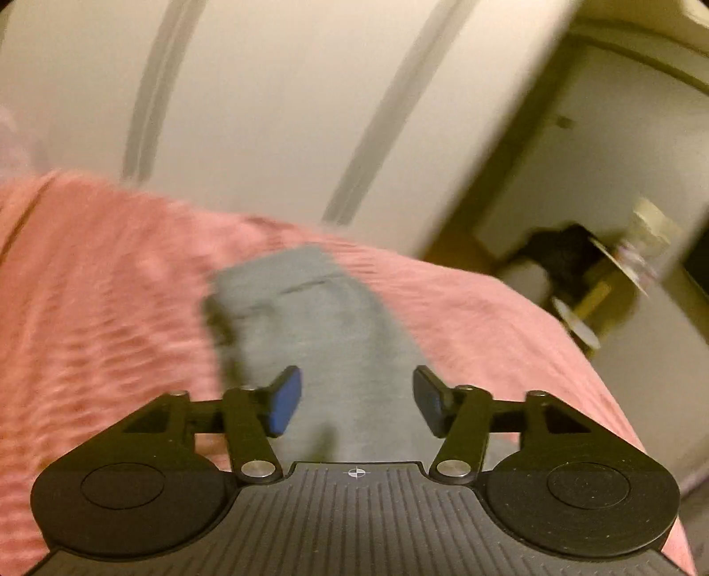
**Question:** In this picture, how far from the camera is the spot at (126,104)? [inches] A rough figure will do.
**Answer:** Around 29 in.

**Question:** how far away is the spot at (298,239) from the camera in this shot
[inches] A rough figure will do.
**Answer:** Maybe 17 in.

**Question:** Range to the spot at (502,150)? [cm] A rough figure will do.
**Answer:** Around 233 cm.

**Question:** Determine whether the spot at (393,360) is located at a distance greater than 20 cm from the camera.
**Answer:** Yes.

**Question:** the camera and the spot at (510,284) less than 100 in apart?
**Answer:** Yes.

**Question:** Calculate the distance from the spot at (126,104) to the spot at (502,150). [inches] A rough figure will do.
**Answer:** Roughly 101 in in a straight line.

